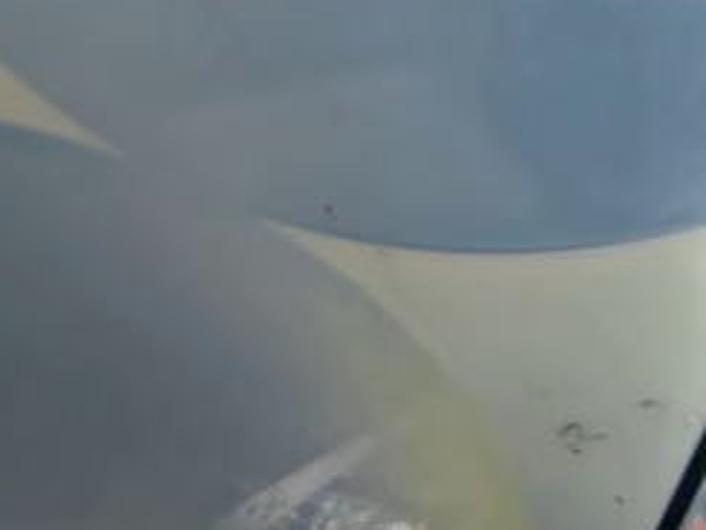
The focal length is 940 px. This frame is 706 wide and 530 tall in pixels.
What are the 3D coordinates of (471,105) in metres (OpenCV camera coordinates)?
(0.007, -0.010, 0.060)

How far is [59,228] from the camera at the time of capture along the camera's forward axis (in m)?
0.062

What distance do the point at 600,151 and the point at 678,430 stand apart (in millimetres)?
24

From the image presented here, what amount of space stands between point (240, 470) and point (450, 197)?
0.027 metres

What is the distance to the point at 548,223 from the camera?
0.209 feet

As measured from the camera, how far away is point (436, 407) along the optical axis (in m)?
0.070

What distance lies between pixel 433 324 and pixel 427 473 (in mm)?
14

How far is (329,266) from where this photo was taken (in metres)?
0.065

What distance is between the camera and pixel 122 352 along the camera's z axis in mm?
67

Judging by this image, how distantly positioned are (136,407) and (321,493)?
0.054 feet

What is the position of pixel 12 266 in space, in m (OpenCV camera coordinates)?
(-0.024, 0.000, 0.062)

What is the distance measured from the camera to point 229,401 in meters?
0.069

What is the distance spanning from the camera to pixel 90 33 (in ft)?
0.185

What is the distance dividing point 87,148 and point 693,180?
38 mm

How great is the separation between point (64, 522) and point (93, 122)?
0.035m

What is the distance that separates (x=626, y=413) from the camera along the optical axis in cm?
7.2

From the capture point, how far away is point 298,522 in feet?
0.247

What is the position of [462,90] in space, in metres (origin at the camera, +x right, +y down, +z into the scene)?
(0.006, -0.010, 0.060)
